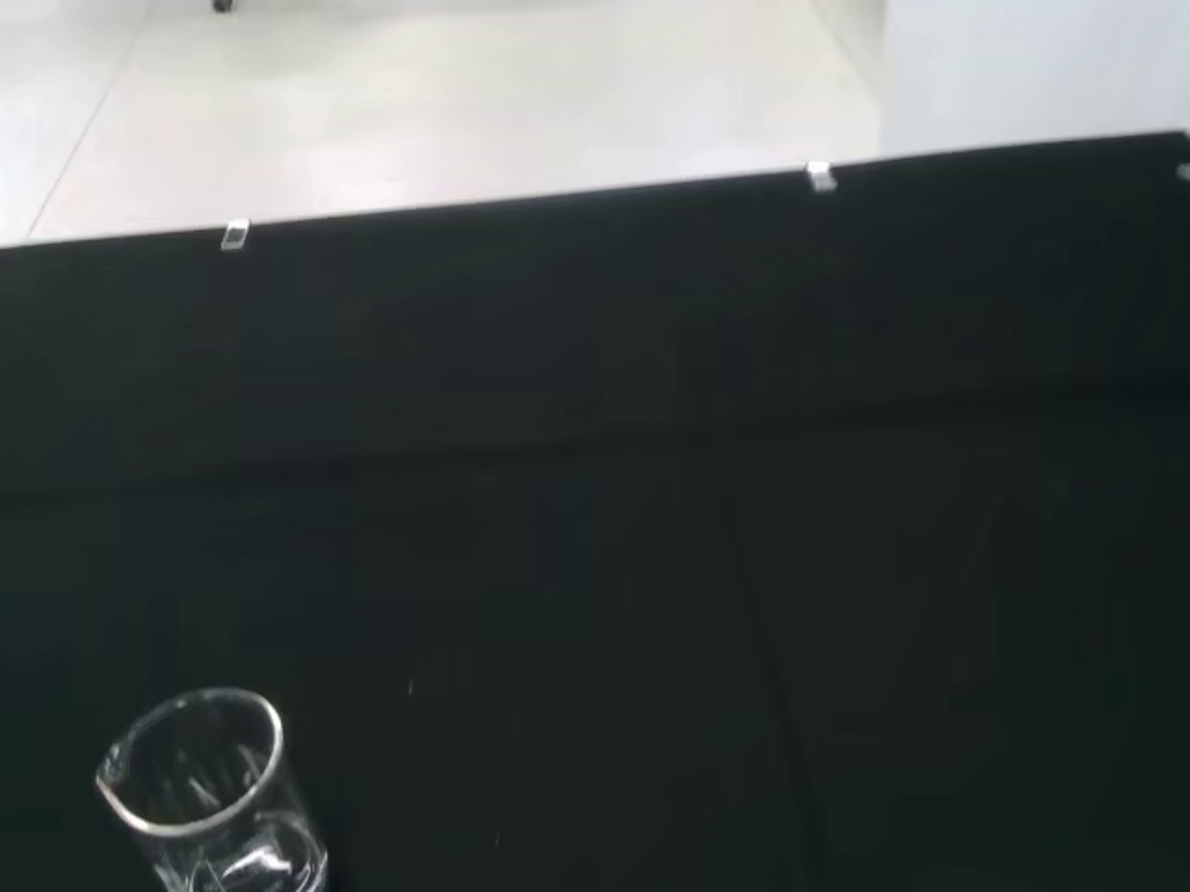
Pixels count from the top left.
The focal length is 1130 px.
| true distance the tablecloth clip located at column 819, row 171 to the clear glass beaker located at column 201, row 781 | 74.8 cm. |
